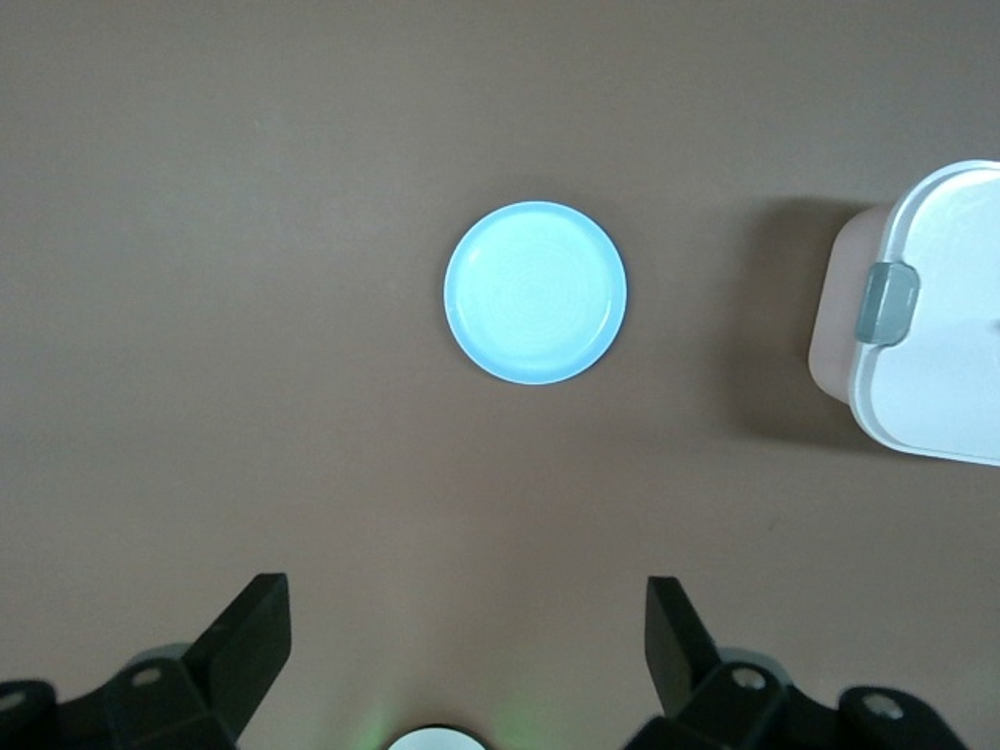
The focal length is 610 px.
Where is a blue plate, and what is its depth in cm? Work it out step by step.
Location: (536, 274)
Endpoints: (444, 292), (625, 292)
Span in the image = 625 - 444 = 181 px
True span ~ 18.6 cm
Depth = focal length * true span / span in the image = 610 * 18.6 / 181 = 62.7 cm
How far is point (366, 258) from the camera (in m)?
0.632
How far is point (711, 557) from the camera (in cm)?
68.8
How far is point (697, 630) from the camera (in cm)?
12.4
